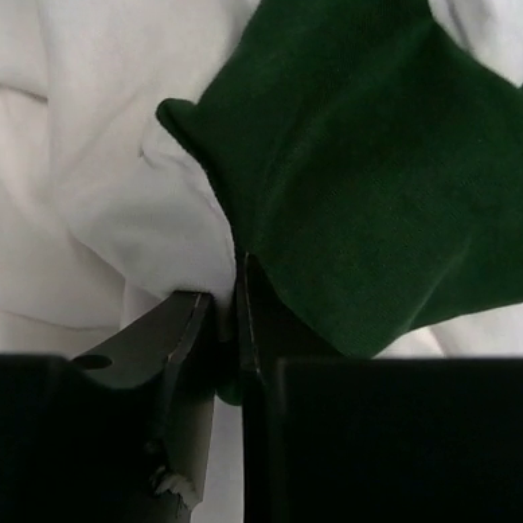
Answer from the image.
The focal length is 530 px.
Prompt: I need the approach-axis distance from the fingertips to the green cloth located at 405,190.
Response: 0.013 metres ahead.

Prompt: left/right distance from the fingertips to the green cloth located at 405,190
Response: From here, 0.048 metres to the right.

